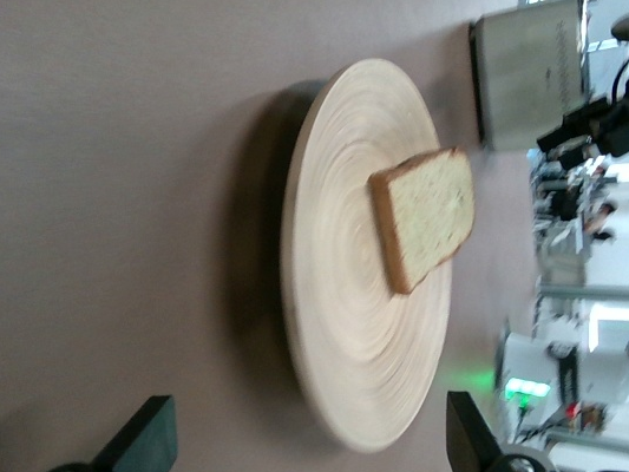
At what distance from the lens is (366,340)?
1.234 feet

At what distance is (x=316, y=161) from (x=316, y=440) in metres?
0.210

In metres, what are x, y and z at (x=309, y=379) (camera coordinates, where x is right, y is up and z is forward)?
(-0.002, -0.081, 0.259)

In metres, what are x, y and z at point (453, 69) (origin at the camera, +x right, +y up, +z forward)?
(0.215, 0.258, 0.688)

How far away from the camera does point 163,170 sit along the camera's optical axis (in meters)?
0.232

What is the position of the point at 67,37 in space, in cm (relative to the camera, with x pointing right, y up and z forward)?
(-10.2, 8.2, 19.2)

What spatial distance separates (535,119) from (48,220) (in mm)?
771

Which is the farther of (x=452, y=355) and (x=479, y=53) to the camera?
(x=479, y=53)

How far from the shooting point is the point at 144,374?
221mm

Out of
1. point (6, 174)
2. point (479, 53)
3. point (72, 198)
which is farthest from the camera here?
point (479, 53)

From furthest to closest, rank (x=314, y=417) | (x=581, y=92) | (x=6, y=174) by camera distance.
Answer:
(x=581, y=92) > (x=314, y=417) > (x=6, y=174)

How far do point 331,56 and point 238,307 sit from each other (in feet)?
0.725

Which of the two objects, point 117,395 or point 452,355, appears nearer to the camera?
point 117,395

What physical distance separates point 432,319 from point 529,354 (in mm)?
569

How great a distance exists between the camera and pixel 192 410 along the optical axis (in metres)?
0.245

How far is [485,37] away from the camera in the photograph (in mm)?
762

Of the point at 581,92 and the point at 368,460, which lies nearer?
the point at 368,460

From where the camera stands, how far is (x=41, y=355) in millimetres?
183

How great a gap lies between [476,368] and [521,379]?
0.198m

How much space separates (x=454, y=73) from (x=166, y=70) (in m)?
0.571

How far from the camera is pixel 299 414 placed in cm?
32.7

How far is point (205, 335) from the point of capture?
0.254 metres

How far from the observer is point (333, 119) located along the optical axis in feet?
0.978
